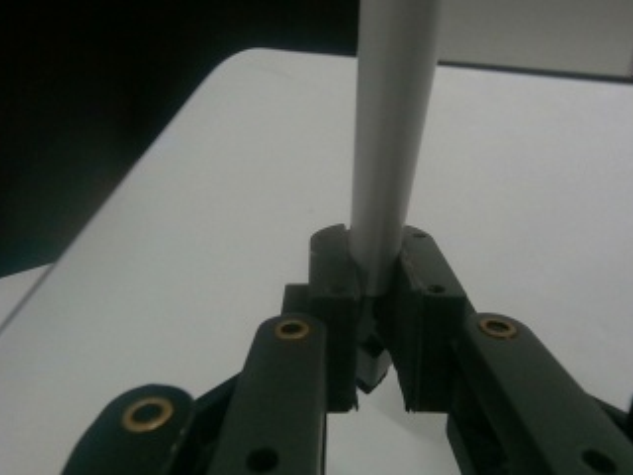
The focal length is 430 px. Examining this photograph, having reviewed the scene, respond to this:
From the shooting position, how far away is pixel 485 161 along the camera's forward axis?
17.5cm

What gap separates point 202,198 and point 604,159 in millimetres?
194

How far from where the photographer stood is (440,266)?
3.33 inches

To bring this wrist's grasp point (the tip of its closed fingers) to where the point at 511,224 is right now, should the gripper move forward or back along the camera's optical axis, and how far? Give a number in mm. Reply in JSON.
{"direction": "forward", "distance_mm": 44}

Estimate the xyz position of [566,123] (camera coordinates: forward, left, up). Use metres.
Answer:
(0.167, -0.100, 0.045)

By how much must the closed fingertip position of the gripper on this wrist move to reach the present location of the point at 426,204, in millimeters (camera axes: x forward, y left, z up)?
(64, -33, 20)

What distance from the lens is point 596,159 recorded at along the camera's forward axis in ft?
0.506

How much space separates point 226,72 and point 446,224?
0.715ft

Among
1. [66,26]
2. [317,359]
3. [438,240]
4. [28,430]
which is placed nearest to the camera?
[317,359]

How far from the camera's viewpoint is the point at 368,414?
5.63 inches

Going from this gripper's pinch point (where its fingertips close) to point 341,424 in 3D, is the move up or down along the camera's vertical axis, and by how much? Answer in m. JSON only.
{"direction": "down", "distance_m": 0.057}

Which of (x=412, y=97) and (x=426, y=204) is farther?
(x=426, y=204)

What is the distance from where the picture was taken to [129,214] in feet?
0.891

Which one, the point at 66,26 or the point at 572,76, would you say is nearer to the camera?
the point at 572,76

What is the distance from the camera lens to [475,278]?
0.495 feet

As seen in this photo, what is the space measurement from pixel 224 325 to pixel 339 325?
0.123 m

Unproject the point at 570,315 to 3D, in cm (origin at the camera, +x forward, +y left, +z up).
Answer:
(13.2, -8.0, -2.5)

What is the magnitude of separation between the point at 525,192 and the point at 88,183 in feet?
1.286

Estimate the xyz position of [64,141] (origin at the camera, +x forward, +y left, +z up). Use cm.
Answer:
(39.0, 22.6, 8.6)

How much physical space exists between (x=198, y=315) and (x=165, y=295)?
0.029m

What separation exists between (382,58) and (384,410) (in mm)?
116

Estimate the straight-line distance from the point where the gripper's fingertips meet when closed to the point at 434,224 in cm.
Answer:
6.8

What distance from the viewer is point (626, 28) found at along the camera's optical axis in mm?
1292

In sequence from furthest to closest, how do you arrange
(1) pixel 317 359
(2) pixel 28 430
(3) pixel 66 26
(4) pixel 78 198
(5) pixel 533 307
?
1. (4) pixel 78 198
2. (3) pixel 66 26
3. (2) pixel 28 430
4. (5) pixel 533 307
5. (1) pixel 317 359

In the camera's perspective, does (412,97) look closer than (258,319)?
Yes

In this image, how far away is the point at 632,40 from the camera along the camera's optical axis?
1292mm

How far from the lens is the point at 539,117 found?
174mm
